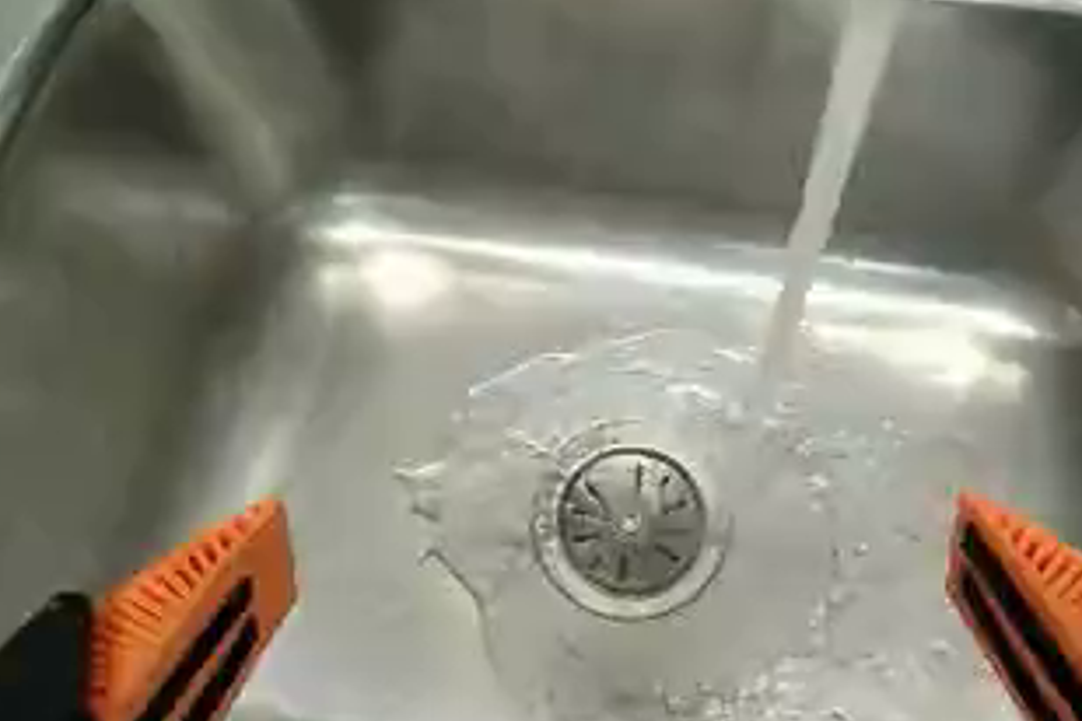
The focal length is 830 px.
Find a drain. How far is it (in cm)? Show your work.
Location: (632, 502)
Edges: (630, 449), (630, 600)
Span in pixels = 600 - 449 = 151 px
Real span ≈ 8.3 cm
Depth = focal length × real span / span in pixels = 830 × 8.3 / 151 = 45.6 cm
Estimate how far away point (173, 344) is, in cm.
44.2
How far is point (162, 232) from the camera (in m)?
0.419
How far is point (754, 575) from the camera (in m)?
0.459
